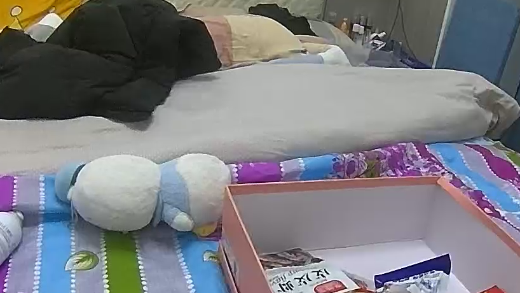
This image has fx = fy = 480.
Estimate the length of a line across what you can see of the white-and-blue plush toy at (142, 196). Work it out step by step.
Real size ≈ 9.7 cm
Edge pixels: (142, 226), (143, 158)
Size in pixels = √((143 − 142)² + (226 − 158)²) = 68 px
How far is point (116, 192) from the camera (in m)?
0.61
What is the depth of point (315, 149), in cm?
91.0
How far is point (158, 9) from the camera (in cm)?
103.3
